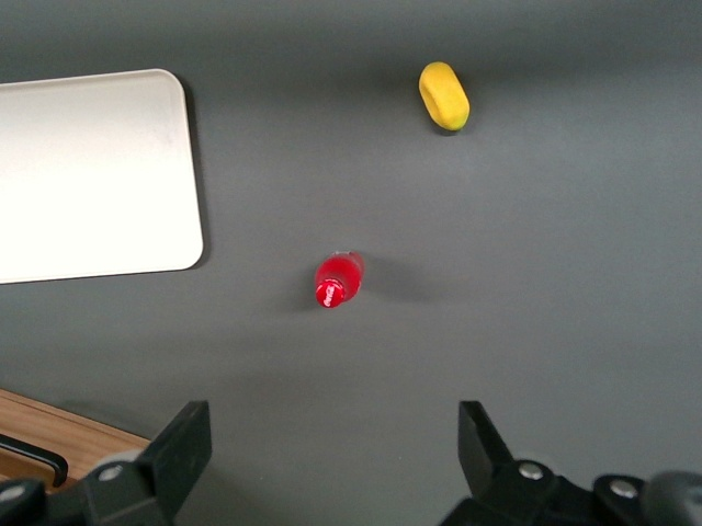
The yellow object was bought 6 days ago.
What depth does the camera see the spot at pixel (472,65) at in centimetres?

about 55.5 centimeters

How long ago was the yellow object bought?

6 days ago

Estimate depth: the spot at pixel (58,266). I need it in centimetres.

about 60.3 centimeters

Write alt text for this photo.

A robot gripper's view of a grey surface with a red item, a yellow item and a white panel.

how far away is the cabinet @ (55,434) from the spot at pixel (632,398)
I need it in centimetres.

about 82.3 centimeters

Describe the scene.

A plain grey surface is seen from above, with a white rounded tray-like panel on the left, a small red bottle-like object near the middle and a yellow object towards the top right. A wooden piece with a black handle sits in the lower left corner. Black gripper fingers reach in from the bottom edge.

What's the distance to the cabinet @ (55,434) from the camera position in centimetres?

about 58.5 centimeters

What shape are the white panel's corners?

The visible corners of the white panel are rounded.

